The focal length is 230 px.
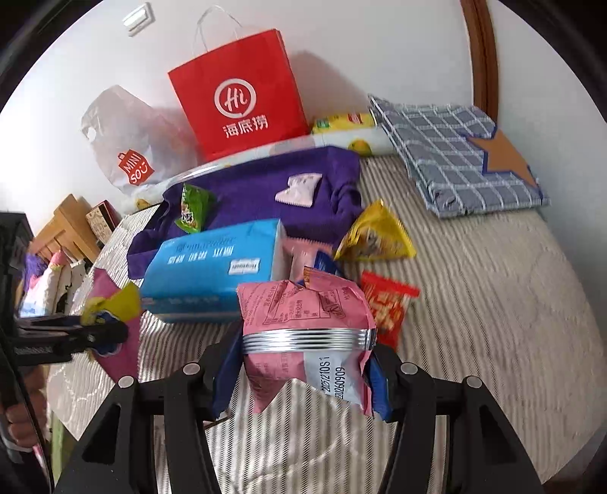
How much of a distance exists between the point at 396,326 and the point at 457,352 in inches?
2.46

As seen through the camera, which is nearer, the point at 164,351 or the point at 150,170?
the point at 164,351

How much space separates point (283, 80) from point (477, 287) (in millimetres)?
423

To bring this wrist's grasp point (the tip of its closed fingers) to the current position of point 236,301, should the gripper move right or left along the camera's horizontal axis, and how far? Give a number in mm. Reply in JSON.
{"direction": "left", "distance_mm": 53}

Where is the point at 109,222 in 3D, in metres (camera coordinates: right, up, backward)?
(-0.754, 0.165, -0.686)

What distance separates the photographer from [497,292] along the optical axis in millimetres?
171

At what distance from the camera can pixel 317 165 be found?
1.199ft

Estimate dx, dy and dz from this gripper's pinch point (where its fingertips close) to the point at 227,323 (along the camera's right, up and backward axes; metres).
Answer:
(-0.074, -0.023, -0.095)

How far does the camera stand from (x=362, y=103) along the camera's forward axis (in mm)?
440

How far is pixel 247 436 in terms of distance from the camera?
14.8 centimetres

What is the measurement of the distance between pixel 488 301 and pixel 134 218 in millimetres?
676

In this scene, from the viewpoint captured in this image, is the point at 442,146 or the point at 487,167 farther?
the point at 442,146

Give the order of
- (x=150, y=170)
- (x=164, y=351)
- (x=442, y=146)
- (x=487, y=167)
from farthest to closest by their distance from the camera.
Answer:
(x=150, y=170)
(x=442, y=146)
(x=487, y=167)
(x=164, y=351)

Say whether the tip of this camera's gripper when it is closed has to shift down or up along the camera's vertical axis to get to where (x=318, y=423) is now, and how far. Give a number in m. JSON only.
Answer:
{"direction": "down", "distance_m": 0.083}

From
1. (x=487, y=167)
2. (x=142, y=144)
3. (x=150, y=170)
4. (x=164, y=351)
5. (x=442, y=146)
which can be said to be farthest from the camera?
(x=150, y=170)

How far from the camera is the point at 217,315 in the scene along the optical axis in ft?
0.696

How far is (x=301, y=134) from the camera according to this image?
405 mm

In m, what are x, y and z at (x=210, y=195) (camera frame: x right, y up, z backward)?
(-0.149, 0.115, -0.358)

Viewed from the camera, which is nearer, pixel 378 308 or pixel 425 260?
pixel 378 308

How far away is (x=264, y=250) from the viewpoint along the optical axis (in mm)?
196

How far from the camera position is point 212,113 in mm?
370

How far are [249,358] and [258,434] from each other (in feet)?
0.356

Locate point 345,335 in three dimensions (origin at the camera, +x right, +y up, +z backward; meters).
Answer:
(0.018, -0.028, -0.089)

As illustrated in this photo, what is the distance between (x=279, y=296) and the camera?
109 mm

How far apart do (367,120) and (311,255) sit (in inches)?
15.05

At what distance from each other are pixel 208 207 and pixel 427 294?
1.081 feet

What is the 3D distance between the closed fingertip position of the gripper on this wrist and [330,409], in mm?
80
